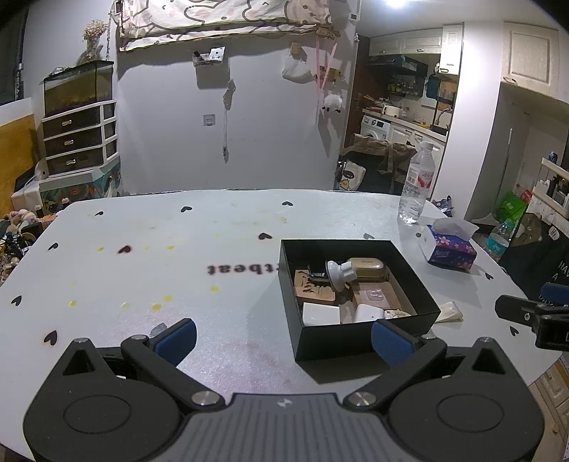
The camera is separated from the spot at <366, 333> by twenty-nine centimetres.
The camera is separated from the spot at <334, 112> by one hundred thirteen centimetres.
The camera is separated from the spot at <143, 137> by one hundred four centimetres.
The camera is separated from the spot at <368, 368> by thirty-one centimetres.
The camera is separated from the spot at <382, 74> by two hundred sixty-eight centimetres.
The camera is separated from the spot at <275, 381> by twenty-nine centimetres.
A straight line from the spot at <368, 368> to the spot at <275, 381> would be twelve centimetres long.
